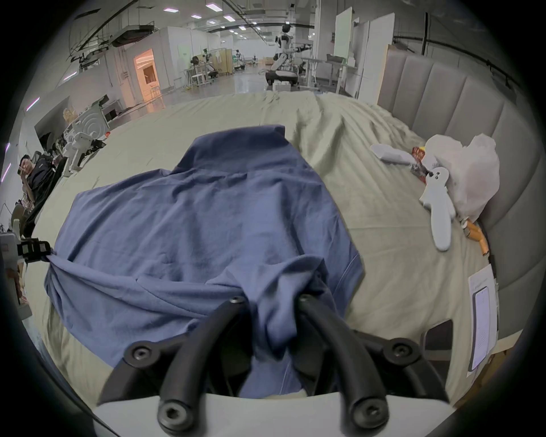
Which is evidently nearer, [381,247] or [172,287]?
[172,287]

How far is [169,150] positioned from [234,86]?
14.150 feet

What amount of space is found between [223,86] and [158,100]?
94.98 inches

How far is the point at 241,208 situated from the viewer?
20.9 cm

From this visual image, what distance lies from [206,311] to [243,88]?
164.20 inches

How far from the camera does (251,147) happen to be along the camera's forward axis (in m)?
0.24

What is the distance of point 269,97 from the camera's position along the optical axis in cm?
53.1

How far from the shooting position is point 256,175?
0.763 feet

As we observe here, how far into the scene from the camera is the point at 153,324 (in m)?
0.11

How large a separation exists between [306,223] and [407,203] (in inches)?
7.98

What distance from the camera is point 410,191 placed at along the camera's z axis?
9.28 inches

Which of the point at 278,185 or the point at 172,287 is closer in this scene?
the point at 172,287

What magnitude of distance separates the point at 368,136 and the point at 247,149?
317 millimetres

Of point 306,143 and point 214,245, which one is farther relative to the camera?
point 306,143

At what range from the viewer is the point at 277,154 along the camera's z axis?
0.813 ft

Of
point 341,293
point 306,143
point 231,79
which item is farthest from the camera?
point 231,79

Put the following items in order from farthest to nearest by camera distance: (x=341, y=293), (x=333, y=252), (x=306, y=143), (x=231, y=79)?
(x=231, y=79), (x=306, y=143), (x=333, y=252), (x=341, y=293)

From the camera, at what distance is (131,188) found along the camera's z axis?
235mm

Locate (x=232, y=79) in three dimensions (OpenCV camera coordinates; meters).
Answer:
(-1.280, -4.421, 3.759)

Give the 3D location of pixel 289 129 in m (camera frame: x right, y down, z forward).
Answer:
(0.038, -0.207, 0.337)

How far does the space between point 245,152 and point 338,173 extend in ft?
0.52

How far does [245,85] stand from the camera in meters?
3.08

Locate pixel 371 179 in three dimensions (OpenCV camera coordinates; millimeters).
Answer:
(173, -69, 245)
